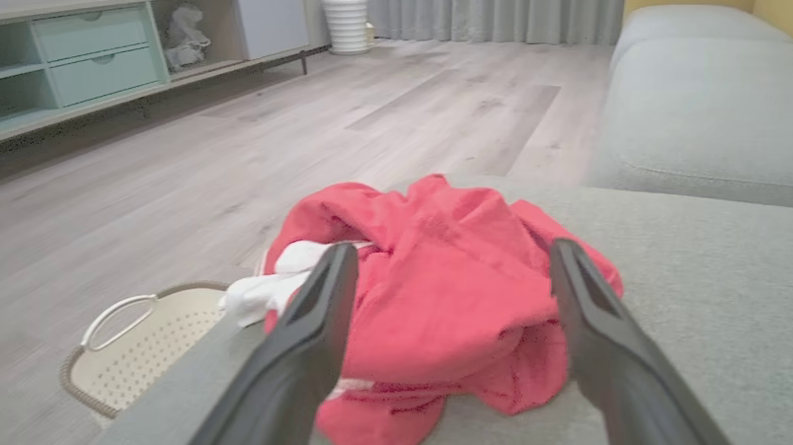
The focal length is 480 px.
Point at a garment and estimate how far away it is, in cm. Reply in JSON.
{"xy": [450, 311], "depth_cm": 23.0}
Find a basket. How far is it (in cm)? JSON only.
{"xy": [144, 340], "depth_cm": 70.8}
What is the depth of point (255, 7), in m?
2.36
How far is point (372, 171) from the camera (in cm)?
151.6
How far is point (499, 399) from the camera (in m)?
0.25
